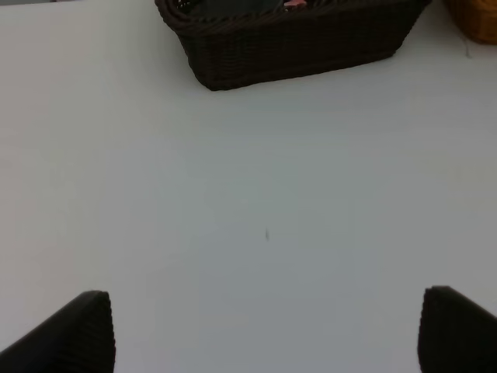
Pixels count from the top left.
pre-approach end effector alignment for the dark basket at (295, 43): Right by 4 centimetres, then up by 2 centimetres
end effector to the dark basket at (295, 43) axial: 39 centimetres
